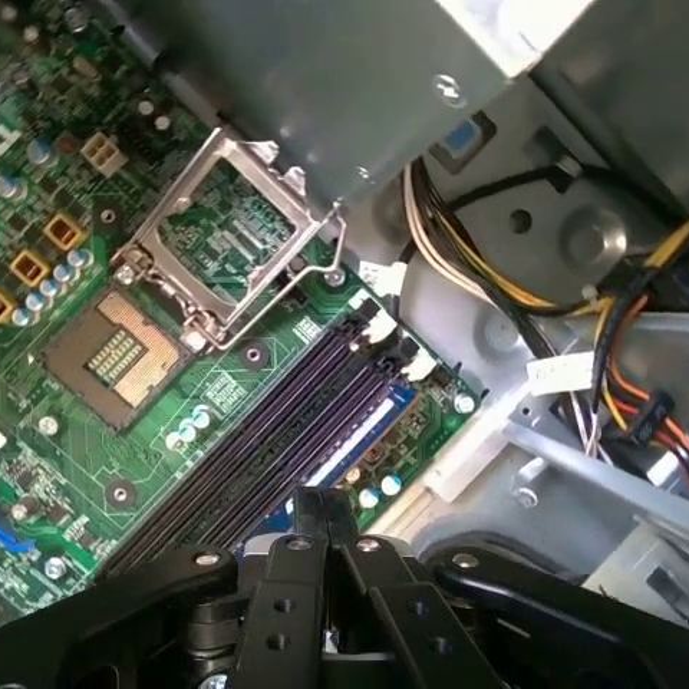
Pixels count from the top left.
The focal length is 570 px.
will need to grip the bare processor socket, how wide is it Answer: Approx. 1.6 in.
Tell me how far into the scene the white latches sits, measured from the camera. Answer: Approx. 8.0 in.
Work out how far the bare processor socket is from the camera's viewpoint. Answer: Approx. 8.4 in.
